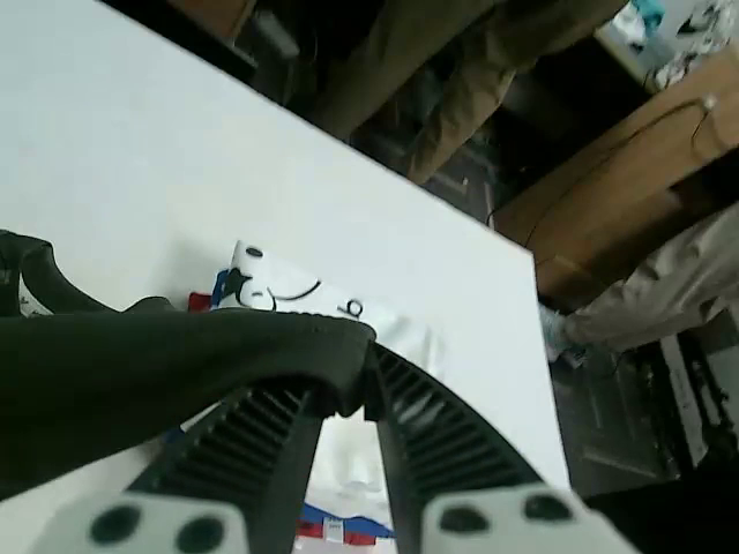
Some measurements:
How far into the scene is the white shirt near (393,329), counting from the camera? Tell me briefly. -> The distance from the camera to the white shirt near (393,329) is 37.1 cm.
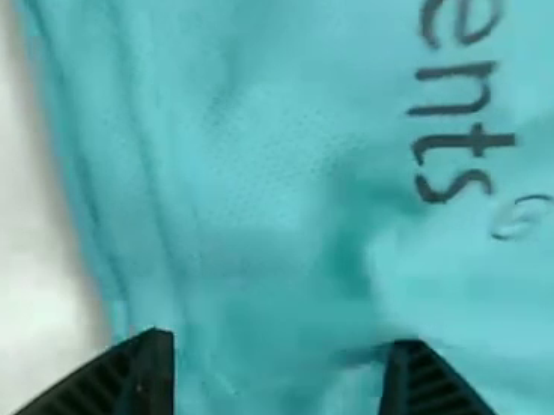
How far into the scene is the teal shirt near (322,119), counting from the camera? Tell me briefly. -> The distance from the camera to the teal shirt near (322,119) is 12.7 cm.
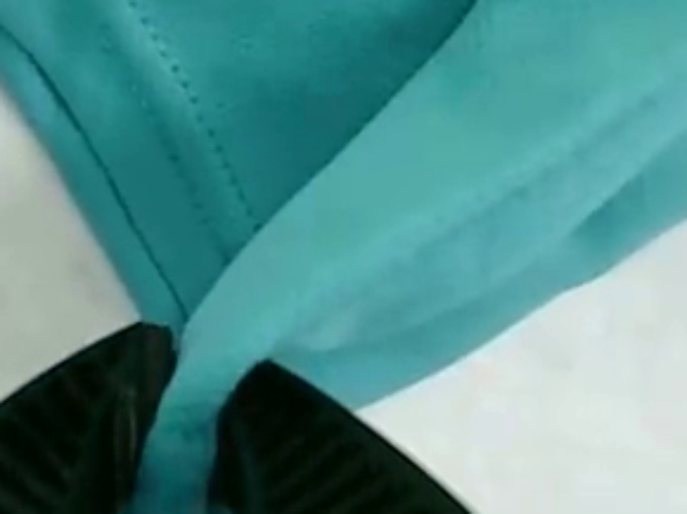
How far into the scene is point (58,503), counting from the camera? Tell me briefly. -> The distance from the camera to point (58,503) is 9.9 cm.
